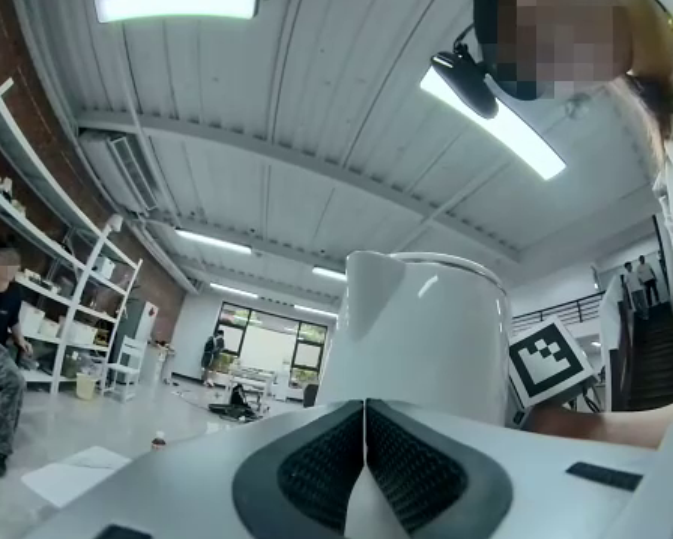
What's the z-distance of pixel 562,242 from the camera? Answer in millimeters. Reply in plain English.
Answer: The depth of pixel 562,242 is 2070 millimeters.
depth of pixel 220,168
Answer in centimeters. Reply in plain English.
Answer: The distance from the camera to pixel 220,168 is 247.7 centimeters.
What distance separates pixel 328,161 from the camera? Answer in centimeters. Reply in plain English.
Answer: From where the picture was taken, pixel 328,161 is about 217.9 centimeters away.
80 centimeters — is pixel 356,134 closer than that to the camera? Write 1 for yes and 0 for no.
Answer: 0
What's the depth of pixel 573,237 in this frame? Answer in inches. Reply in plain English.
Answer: From the lens, pixel 573,237 is about 76.2 inches away.
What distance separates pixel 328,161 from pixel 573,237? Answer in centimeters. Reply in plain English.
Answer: Pixel 573,237 lies at a distance from pixel 328,161 of about 305.8 centimeters.
